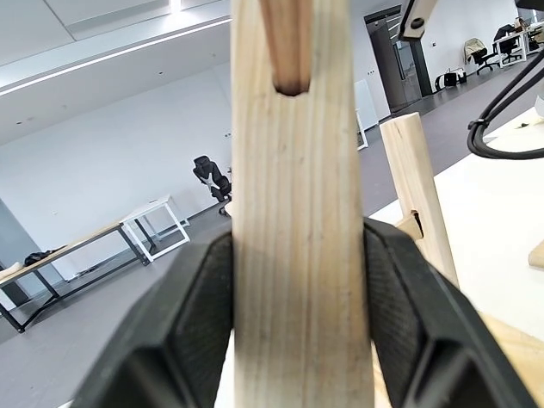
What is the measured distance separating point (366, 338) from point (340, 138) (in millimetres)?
57

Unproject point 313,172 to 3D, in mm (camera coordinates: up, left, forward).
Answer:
(9, -12, 77)

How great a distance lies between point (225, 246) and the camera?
74 mm

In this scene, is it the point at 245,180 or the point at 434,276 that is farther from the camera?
the point at 245,180

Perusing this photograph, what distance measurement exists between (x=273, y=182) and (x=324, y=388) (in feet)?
0.196

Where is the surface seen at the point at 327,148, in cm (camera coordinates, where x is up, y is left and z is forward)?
(1.6, -1.6, 7.6)

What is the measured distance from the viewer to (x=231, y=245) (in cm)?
7.8

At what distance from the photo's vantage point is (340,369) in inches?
2.73

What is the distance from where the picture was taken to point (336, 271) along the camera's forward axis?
0.072 m

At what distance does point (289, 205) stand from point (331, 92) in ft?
0.116

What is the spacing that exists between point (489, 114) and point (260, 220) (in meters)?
0.213

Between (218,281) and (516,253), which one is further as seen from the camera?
(516,253)

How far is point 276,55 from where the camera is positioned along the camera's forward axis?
0.075 m

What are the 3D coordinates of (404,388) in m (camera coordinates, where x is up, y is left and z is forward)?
(-0.042, -0.030, 0.056)

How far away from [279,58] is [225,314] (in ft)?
0.239

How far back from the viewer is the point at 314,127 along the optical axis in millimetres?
78

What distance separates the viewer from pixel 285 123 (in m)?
0.079

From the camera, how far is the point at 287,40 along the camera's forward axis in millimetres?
72

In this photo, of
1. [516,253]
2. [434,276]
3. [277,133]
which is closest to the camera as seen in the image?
[434,276]

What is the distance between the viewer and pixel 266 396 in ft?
0.239

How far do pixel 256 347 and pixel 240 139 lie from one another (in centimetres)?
6.1

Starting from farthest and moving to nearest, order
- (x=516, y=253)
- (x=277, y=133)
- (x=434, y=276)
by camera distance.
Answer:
(x=516, y=253) > (x=277, y=133) > (x=434, y=276)

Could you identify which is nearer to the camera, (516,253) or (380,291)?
(380,291)
